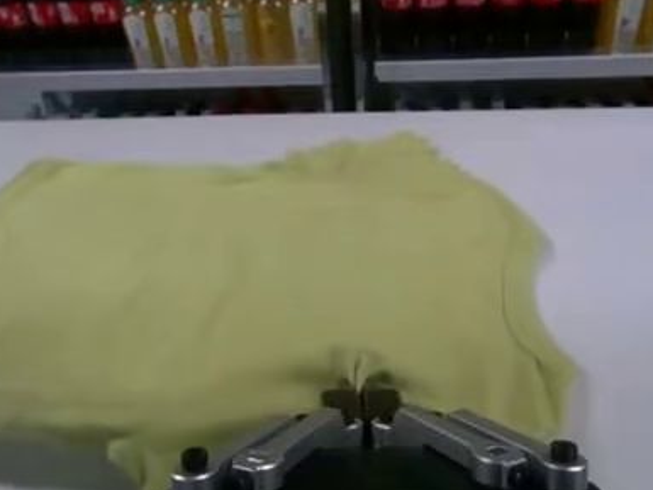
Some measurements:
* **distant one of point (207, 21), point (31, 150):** Point (207, 21).
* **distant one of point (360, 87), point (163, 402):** Point (360, 87).
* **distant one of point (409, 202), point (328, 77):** Point (328, 77).
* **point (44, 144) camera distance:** 0.710 m.
